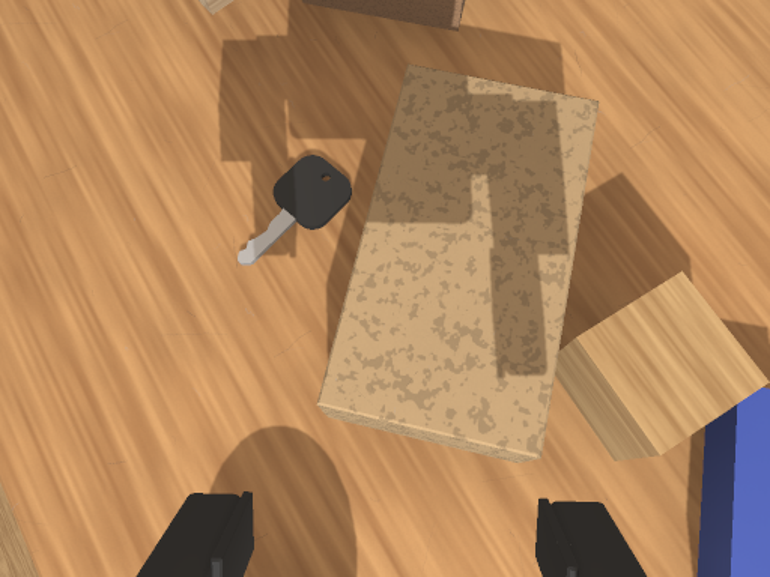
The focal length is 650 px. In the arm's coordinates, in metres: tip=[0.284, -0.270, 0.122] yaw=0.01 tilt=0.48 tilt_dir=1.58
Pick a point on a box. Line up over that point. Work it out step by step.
Box: pixel (463, 266)
Going straight down, the gripper lands at: (394, 511)
Error right in the image ~ 0.023 m
Error up in the image ~ 0.081 m
Image right, in the arm's axes = (cos(yaw), sin(yaw)) = (cos(0.01), sin(0.01)) = (1.000, 0.010)
Image up, in the arm's axes = (-sin(yaw), cos(yaw)) = (-0.010, 1.000)
Move = error right * image right + error up * image up = 0.023 * (1.000, 0.010) + 0.081 * (-0.010, 1.000) = (0.022, 0.081) m
Target = tip + move = (0.284, -0.270) + (0.022, 0.081) = (0.306, -0.189) m
Length of the move = sqrt(0.022**2 + 0.081**2) = 0.084 m
Already lined up (within 0.02 m)? 0.084 >= 0.02, so no
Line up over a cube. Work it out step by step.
Cube: pixel (656, 371)
Going straight down, the gripper lands at: (394, 511)
Error right in the image ~ 0.083 m
Error up in the image ~ 0.045 m
Image right, in the arm's axes = (cos(yaw), sin(yaw)) = (cos(0.01), sin(0.01)) = (1.000, 0.010)
Image up, in the arm's axes = (-sin(yaw), cos(yaw)) = (-0.010, 1.000)
Move = error right * image right + error up * image up = 0.083 * (1.000, 0.010) + 0.045 * (-0.010, 1.000) = (0.083, 0.046) m
Target = tip + move = (0.284, -0.270) + (0.083, 0.046) = (0.367, -0.224) m
Length of the move = sqrt(0.083**2 + 0.046**2) = 0.095 m
Already lined up (within 0.02 m)? 0.095 >= 0.02, so no
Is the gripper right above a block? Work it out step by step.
Block: pixel (737, 492)
Going straight down, the gripper lands at: (394, 511)
Error right in the image ~ 0.114 m
Error up in the image ~ 0.010 m
Image right, in the arm's axes = (cos(yaw), sin(yaw)) = (cos(0.01), sin(0.01)) = (1.000, 0.010)
Image up, in the arm's axes = (-sin(yaw), cos(yaw)) = (-0.010, 1.000)
Move = error right * image right + error up * image up = 0.114 * (1.000, 0.010) + 0.010 * (-0.010, 1.000) = (0.114, 0.011) m
Target = tip + move = (0.284, -0.270) + (0.114, 0.011) = (0.398, -0.259) m
Length of the move = sqrt(0.114**2 + 0.011**2) = 0.115 m
Lined up (within 0.02 m)? 0.115 >= 0.02, so no
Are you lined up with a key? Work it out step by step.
Key: pixel (301, 203)
Going straight down, the gripper lands at: (394, 511)
Error right in the image ~ -0.040 m
Error up in the image ~ 0.120 m
Image right, in the arm's axes = (cos(yaw), sin(yaw)) = (cos(0.01), sin(0.01)) = (1.000, 0.010)
Image up, in the arm's axes = (-sin(yaw), cos(yaw)) = (-0.010, 1.000)
Move = error right * image right + error up * image up = -0.040 * (1.000, 0.010) + 0.120 * (-0.010, 1.000) = (-0.041, 0.120) m
Target = tip + move = (0.284, -0.270) + (-0.041, 0.120) = (0.243, -0.150) m
Length of the move = sqrt((-0.041)**2 + 0.120**2) = 0.127 m
Lined up (within 0.02 m)? 0.127 >= 0.02, so no
